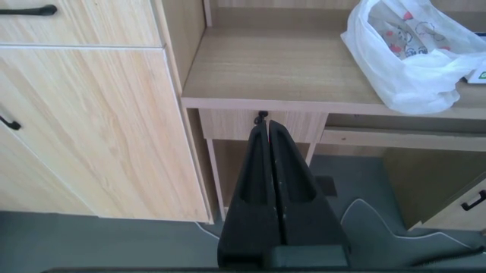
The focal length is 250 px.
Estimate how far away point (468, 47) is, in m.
0.48
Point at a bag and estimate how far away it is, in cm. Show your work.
Pixel: (443, 50)
Edge pixels: (351, 12), (455, 87)
Apparent span = √((455 − 351)² + (87 − 12)²) = 128 px
Actual span ≈ 24.2 cm
Distance from the camera = focal length × actual span / apparent span = 250 × 24.2 / 128 = 47.3 cm
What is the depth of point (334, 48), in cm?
59.9
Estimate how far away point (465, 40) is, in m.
0.49
